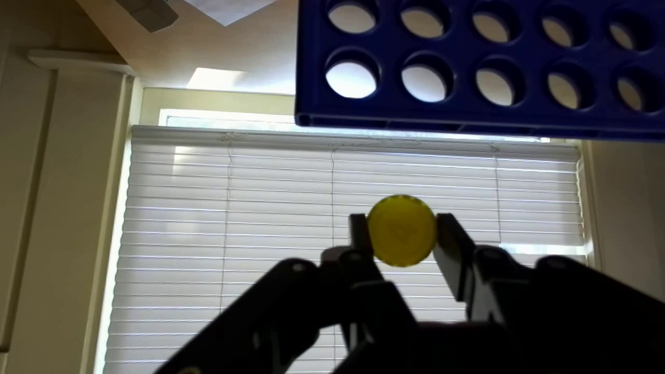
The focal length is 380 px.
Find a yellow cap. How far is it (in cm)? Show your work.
Position in the image: (400, 218)
Edge pixels: (397, 195), (409, 265)
Span in pixels = √((409 − 397)² + (265 − 195)²) = 71 px
Physical span ≈ 2.8 cm
Depth = focal length × physical span / span in pixels = 380 × 2.8 / 71 = 15.0 cm
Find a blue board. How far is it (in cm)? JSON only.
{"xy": [388, 50], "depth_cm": 17.3}
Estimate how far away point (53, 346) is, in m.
0.601
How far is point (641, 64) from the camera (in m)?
0.184
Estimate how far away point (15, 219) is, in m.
0.636
